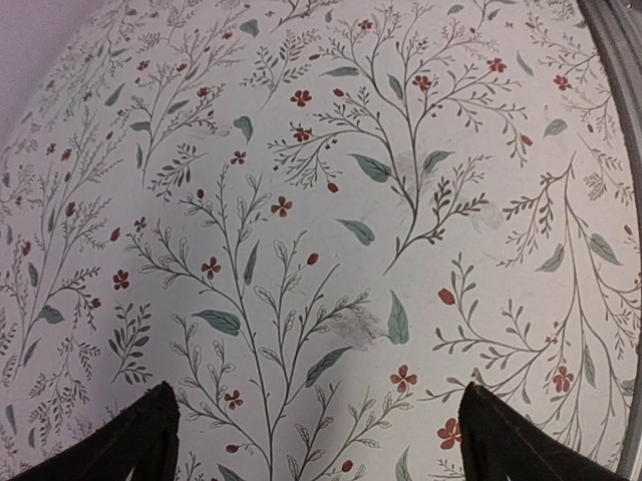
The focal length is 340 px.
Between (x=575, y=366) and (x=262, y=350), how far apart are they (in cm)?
19.8

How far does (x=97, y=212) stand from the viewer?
0.830ft

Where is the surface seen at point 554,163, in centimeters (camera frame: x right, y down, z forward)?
(17.1, -5.2, 20.4)

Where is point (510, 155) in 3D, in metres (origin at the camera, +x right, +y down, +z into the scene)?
(0.135, -0.056, 0.211)

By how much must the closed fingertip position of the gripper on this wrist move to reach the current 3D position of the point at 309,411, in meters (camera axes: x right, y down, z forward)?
(-0.005, 0.051, 0.088)

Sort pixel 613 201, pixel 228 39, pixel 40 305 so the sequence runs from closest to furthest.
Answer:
1. pixel 613 201
2. pixel 40 305
3. pixel 228 39

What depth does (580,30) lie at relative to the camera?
0.24 meters

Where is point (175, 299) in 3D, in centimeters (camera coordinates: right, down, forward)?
(-9.8, 4.3, 21.7)

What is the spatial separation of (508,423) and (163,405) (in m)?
0.09

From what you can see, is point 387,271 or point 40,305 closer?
point 387,271

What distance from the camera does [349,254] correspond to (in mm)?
208

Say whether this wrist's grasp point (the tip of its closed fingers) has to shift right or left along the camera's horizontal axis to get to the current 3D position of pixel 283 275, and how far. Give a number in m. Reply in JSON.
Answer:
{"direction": "left", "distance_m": 0.022}

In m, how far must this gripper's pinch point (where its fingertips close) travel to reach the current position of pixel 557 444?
0.07

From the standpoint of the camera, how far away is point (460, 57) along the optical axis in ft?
0.80

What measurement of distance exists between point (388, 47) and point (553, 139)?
155 mm

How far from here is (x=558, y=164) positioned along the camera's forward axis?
0.666ft

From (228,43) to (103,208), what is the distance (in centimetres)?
19.4

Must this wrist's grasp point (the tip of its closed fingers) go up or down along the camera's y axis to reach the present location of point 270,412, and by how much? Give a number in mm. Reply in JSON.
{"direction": "down", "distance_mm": 54}

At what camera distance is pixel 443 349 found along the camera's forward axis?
0.595ft

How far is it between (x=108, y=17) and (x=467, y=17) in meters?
0.49

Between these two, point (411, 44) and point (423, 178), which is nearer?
point (423, 178)

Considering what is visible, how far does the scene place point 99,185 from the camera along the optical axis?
0.26m

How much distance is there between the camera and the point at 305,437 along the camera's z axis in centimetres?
17.7

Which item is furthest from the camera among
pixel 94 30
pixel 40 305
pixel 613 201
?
pixel 94 30

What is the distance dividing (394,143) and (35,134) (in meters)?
0.42

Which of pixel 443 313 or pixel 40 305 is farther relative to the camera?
pixel 40 305

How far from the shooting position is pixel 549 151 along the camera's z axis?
20.7cm
